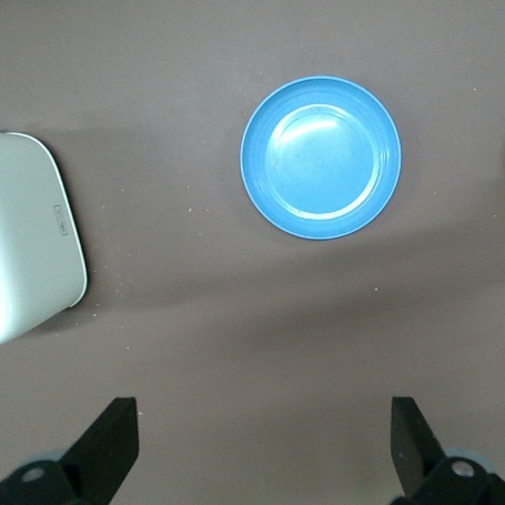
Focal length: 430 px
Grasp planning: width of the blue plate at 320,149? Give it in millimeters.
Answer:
It's about 199 millimeters across.
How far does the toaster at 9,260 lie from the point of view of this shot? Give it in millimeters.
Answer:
Around 422 millimeters.
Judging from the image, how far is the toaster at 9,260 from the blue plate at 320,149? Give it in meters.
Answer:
Best guess: 0.364 meters.
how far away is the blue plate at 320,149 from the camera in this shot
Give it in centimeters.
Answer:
Approximately 54.5 centimeters.
